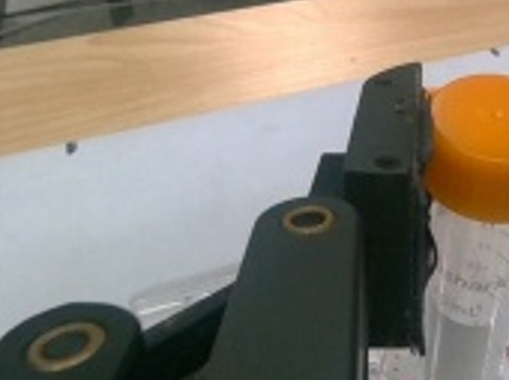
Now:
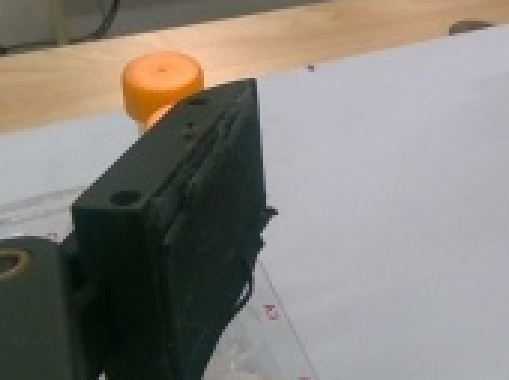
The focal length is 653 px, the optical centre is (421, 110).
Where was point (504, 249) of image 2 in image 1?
out of view
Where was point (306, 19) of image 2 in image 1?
out of view
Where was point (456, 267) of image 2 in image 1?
out of view
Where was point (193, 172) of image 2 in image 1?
on the gripper
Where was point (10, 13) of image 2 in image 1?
out of view
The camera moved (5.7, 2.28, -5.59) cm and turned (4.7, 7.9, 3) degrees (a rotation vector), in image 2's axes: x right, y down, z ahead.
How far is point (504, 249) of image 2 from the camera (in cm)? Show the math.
Same point in image 1: out of view, so can't triangulate
Depth by eye ≈ 30.3 cm
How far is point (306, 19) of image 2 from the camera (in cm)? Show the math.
Same point in image 1: out of view, so can't triangulate
Depth by eye ≈ 48.1 cm
